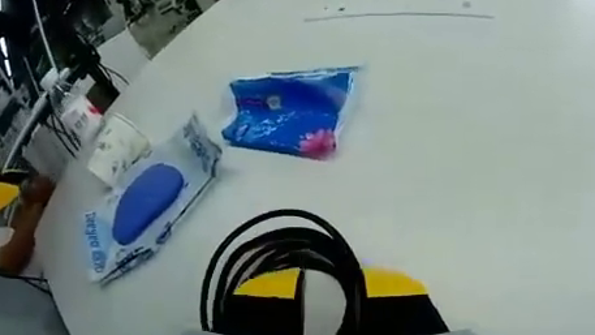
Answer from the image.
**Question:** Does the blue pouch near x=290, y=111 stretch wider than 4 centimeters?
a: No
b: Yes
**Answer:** b

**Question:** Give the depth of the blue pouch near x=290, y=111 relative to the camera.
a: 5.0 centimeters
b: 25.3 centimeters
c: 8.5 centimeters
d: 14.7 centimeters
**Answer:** b

